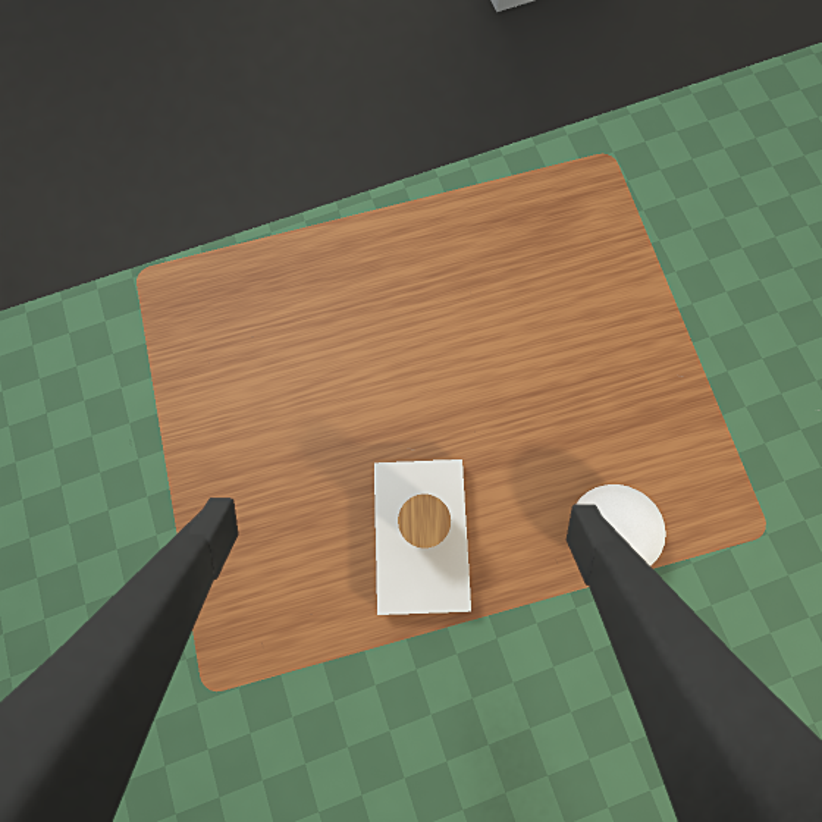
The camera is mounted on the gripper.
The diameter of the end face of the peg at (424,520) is 1 inch.
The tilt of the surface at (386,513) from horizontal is 0°.
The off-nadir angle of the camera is 13°.
